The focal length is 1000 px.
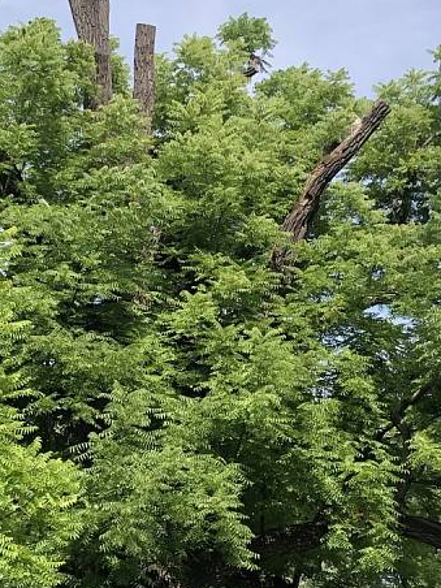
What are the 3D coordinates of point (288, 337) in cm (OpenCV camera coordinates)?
(112, 72, 1662)

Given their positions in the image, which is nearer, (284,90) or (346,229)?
(346,229)

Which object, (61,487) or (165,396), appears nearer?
(61,487)

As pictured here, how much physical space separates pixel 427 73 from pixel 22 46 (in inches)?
323

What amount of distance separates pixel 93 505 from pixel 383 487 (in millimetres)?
4086

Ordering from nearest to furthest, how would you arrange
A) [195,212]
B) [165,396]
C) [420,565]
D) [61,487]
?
1. [61,487]
2. [165,396]
3. [195,212]
4. [420,565]

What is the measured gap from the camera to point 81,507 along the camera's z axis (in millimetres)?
13160

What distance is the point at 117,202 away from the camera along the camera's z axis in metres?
16.2

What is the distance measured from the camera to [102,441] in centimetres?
1341

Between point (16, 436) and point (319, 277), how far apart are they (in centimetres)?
661

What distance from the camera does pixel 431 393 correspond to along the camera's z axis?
16267 mm

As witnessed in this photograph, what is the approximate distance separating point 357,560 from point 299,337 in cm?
370

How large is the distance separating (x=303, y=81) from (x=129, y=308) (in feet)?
26.6

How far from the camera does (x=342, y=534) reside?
13914mm

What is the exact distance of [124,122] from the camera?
57.9 ft

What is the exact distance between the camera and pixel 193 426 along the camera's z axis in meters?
13.5

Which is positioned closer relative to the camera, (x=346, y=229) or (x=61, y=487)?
(x=61, y=487)

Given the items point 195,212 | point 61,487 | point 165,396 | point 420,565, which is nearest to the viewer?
point 61,487

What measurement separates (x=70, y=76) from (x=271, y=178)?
3.99 meters

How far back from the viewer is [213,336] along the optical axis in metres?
14.8

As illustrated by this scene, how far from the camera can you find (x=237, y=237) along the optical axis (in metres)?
17.3

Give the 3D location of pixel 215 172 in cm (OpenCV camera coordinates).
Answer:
(-8, -199, 1679)

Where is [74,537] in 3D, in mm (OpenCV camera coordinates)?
(-1755, 2930, 11955)
